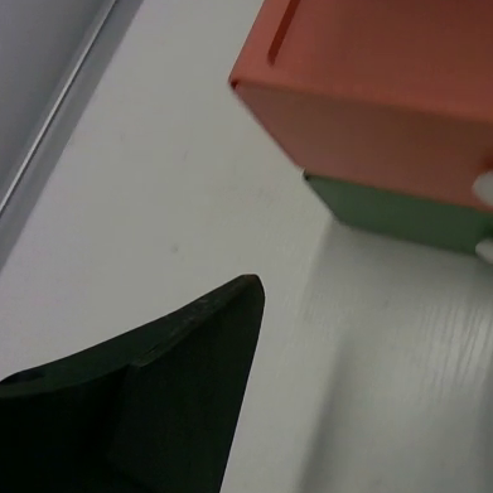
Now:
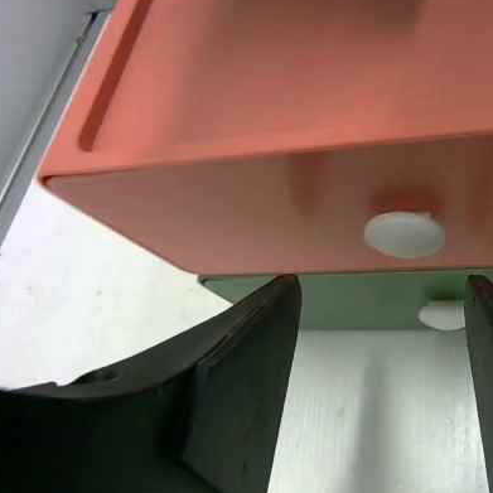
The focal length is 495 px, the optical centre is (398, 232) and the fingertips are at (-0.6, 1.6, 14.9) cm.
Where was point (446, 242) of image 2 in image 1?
out of view
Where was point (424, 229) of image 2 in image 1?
out of view
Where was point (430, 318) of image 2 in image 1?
[483, 250]
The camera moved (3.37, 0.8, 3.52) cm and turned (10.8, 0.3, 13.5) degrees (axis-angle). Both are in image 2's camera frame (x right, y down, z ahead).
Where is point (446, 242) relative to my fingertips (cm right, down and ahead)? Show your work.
Same point in image 1: out of view, so can't triangulate
Estimated depth ~ 14.1 cm
Right of the camera = (x - centre x) * depth / focal length = (446 - 398) * 14.1 / 495 = 1.4 cm
Down from the camera = (y - centre y) * depth / focal length = (242 - 232) * 14.1 / 495 = 0.3 cm
Offset = (right, down, depth) - fingertips = (1.4, 0.3, 14.1) - (-0.6, 1.6, 14.9) = (2.0, -1.3, -0.8) cm
Is that point where the fingertips would close? maybe
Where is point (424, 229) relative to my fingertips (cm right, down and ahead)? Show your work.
Same point in image 1: out of view, so can't triangulate
Estimated depth ~ 12.4 cm
Right of the camera = (x - centre x) * depth / focal length = (424 - 398) * 12.4 / 495 = 0.7 cm
Down from the camera = (y - centre y) * depth / focal length = (229 - 232) * 12.4 / 495 = -0.1 cm
Offset = (right, down, depth) - fingertips = (0.7, -0.1, 12.4) - (-0.6, 1.6, 14.9) = (1.3, -1.7, -2.5) cm
Is that point where the fingertips would close? no
